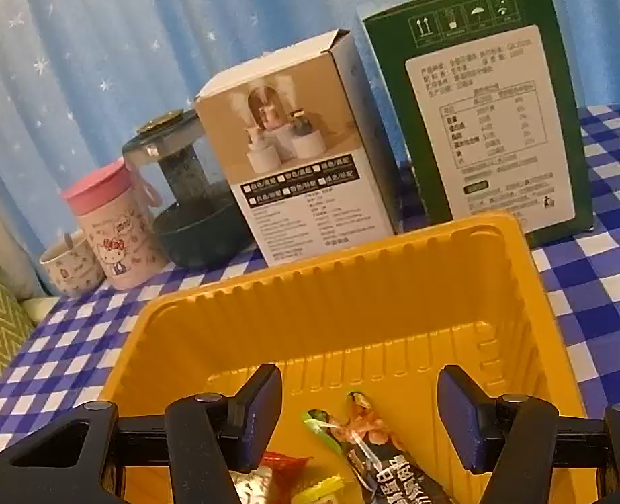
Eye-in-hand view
Where along the depth axis is the spot at (137, 116), counting from the camera (cm)? Reply in plain English. -> The spot at (137, 116) sits 85.6 centimeters from the camera.
The spot at (503, 195) — depth (cm)? Reply in plain English. -> From the viewpoint of this photo, the spot at (503, 195) is 34.1 centimeters away.
what depth is the spot at (282, 455) at
Measure in cm. Reply in plain English. -> The depth at the spot at (282, 455) is 26.5 centimeters.
Determine whether the spot at (513, 187) or the spot at (299, 458) is closer to the camera. Reply in plain English. -> Looking at the spot at (513, 187) and the spot at (299, 458), the camera sits closer to the spot at (299, 458).
The spot at (426, 87) is how far from the camera (cm)? Reply in plain English. -> Relative to the camera, the spot at (426, 87) sits at a depth of 30.8 centimeters.
How far back from the lens is the spot at (553, 278) (cm)? Reply in plain English. -> As far as I can tell, the spot at (553, 278) is 32.3 centimeters from the camera.
How far is the spot at (513, 187) from the spot at (503, 195) (cm)? Reply in plain English. -> The straight-line distance between the spot at (513, 187) and the spot at (503, 195) is 0.9 centimeters.
